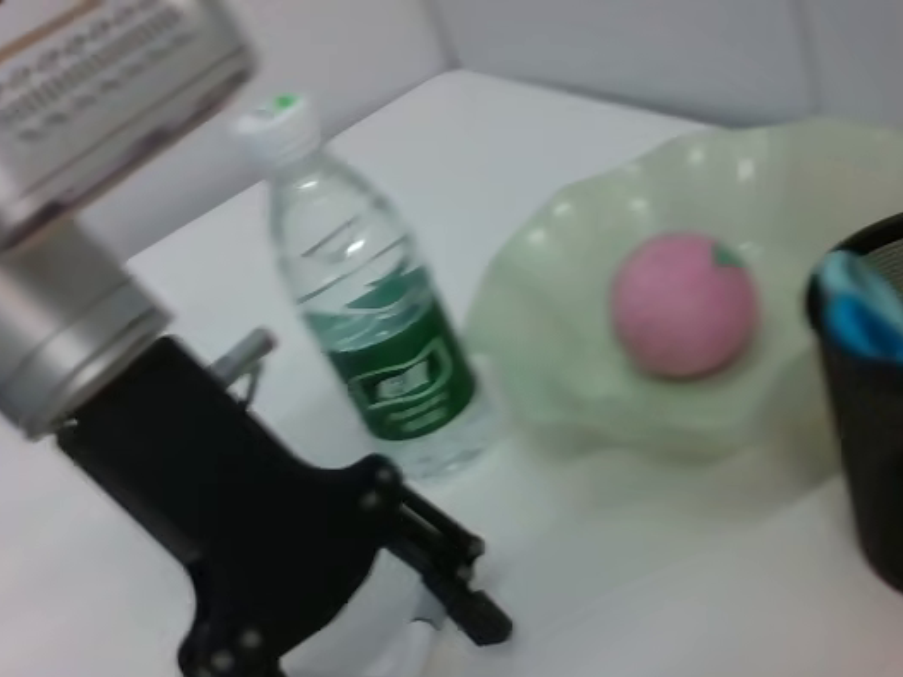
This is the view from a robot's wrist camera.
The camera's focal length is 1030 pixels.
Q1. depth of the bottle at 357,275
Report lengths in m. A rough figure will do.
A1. 0.42 meters

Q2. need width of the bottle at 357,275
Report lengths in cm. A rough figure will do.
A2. 5 centimeters

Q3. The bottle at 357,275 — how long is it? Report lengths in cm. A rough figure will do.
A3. 18 centimeters

